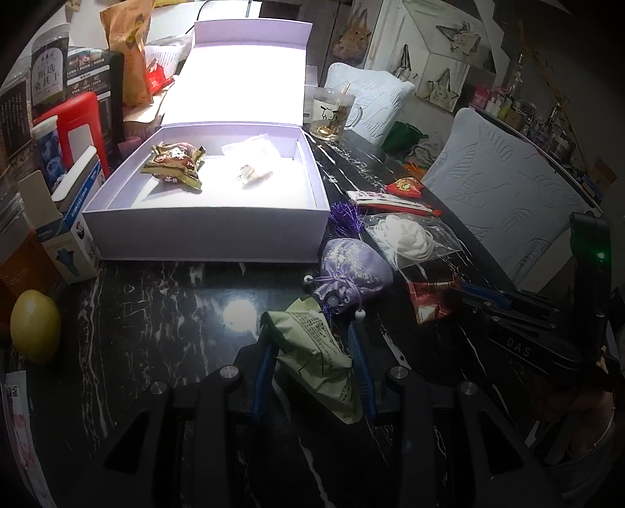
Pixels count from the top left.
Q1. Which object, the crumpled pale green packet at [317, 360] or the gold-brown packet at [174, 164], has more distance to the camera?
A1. gold-brown packet

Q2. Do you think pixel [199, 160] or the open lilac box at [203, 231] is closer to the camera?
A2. open lilac box at [203, 231]

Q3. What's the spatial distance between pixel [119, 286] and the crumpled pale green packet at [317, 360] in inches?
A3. 7.2

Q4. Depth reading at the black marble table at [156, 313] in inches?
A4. 6.1

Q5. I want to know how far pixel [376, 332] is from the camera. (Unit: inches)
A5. 7.3

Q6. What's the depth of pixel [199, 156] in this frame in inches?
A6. 11.6

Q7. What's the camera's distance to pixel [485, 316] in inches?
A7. 5.5

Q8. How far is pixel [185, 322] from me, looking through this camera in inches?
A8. 6.2

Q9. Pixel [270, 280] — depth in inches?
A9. 7.9

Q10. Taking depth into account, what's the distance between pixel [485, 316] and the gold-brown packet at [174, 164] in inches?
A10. 13.5

